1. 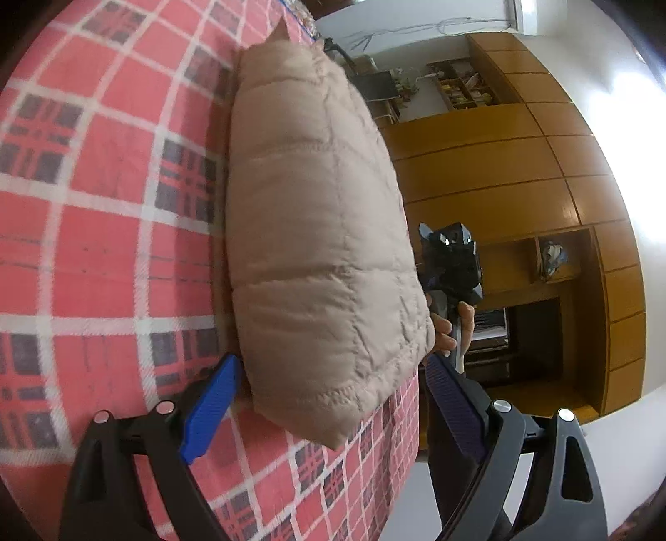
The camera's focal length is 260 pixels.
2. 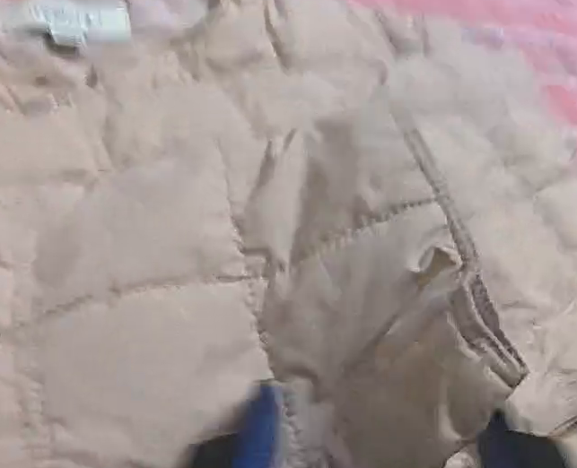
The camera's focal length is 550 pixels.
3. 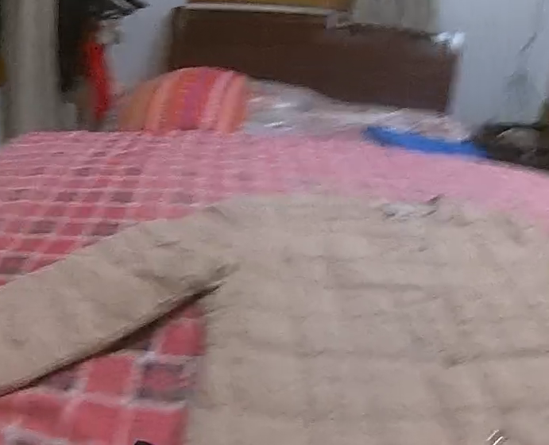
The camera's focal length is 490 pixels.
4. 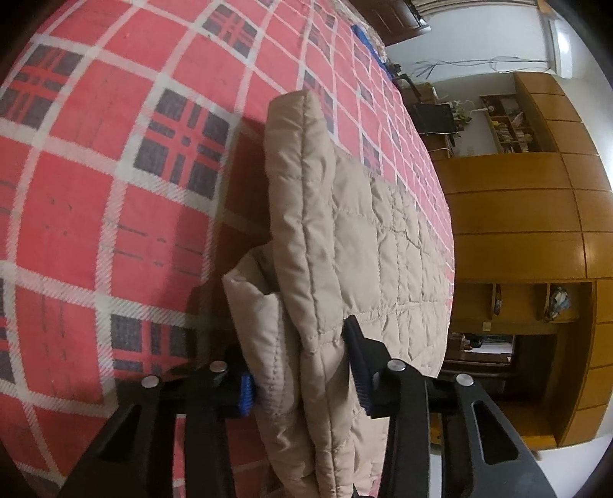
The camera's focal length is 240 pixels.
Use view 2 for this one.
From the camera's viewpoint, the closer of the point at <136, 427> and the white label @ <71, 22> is the point at <136, 427>.
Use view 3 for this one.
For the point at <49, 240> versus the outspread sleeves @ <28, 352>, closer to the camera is the outspread sleeves @ <28, 352>.
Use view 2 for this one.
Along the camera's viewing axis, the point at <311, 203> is 0.2 meters out.
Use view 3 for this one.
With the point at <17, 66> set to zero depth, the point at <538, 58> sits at 1.0 meters.
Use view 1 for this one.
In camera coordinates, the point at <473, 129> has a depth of 1.5 meters.
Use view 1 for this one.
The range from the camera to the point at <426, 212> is 1.6 meters.
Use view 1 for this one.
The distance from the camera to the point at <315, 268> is 0.1 meters.
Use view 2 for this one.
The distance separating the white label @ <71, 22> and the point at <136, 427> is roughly 0.2 meters.
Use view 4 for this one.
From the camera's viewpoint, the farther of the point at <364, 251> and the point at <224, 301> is the point at <364, 251>.
